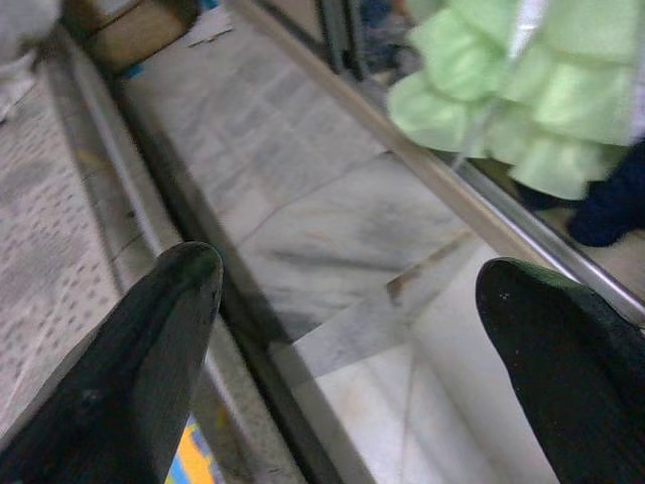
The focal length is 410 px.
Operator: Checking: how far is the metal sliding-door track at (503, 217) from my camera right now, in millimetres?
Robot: 741
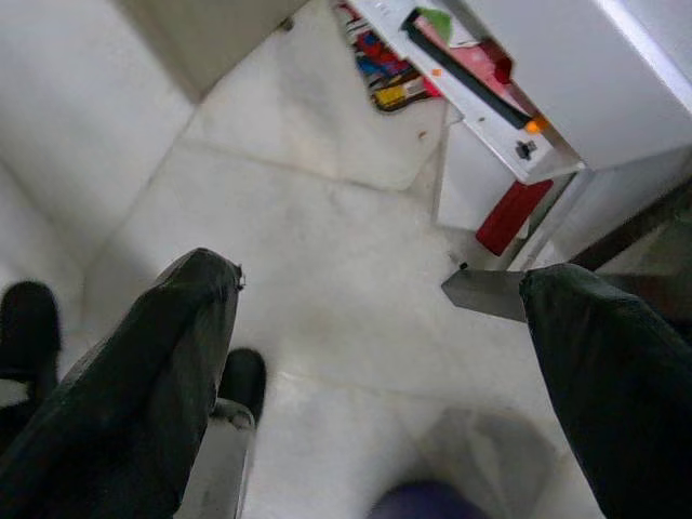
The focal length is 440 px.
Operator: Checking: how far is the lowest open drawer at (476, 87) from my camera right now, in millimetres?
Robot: 590
